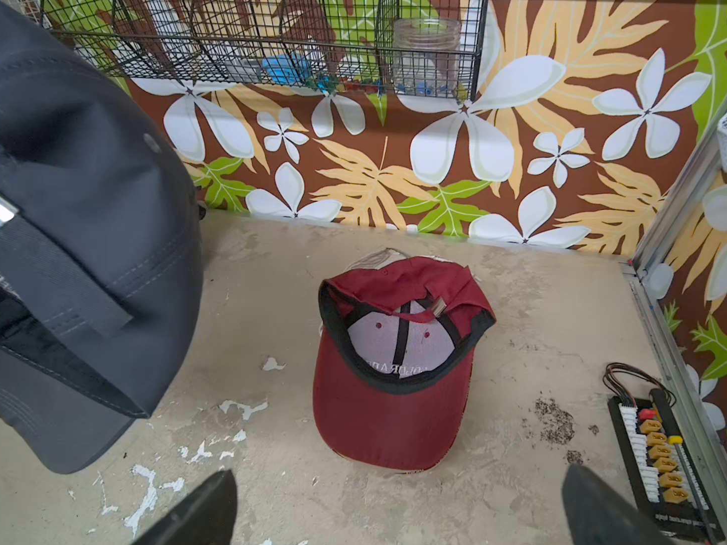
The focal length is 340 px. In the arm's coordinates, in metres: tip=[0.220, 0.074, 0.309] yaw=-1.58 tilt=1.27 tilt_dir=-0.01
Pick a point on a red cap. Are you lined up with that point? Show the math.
Red cap: pixel (408, 316)
Spot straight below the gripper: below the picture
Offset right in the picture ≈ 0.008 m
Offset up in the picture ≈ 0.261 m
Picture right, in the arm's axes = (cos(yaw), sin(yaw)) = (cos(-1.58), sin(-1.58)) = (-0.009, -1.000)
Picture up, in the arm's axes = (-sin(yaw), cos(yaw)) = (1.000, -0.009)
Move = offset right × picture right + offset up × picture up = 0.008 × (-0.009, -1.000) + 0.261 × (1.000, -0.009) = (0.261, -0.010) m
Goal = tip + move = (0.220, 0.074) + (0.261, -0.010) = (0.481, 0.064) m
Length of the move = √(0.261² + (-0.010)²) = 0.261 m
Lined up (within 0.02 m)? 0.261 ≥ 0.02, so no
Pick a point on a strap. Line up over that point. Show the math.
Strap: pixel (26, 256)
Spot straight below the gripper: below the picture
Offset right in the picture ≈ -0.181 m
Offset up in the picture ≈ 0.094 m
Picture right, in the arm's axes = (cos(yaw), sin(yaw)) = (cos(-1.58), sin(-1.58)) = (-0.009, -1.000)
Picture up, in the arm's axes = (-sin(yaw), cos(yaw)) = (1.000, -0.009)
Move = offset right × picture right + offset up × picture up = -0.181 × (-0.009, -1.000) + 0.094 × (1.000, -0.009) = (0.096, 0.180) m
Goal = tip + move = (0.220, 0.074) + (0.096, 0.180) = (0.316, 0.254) m
Length of the move = √(0.096² + 0.180²) = 0.204 m
Lined up before moving (within 0.02 m)? 0.204 ≥ 0.02, so no
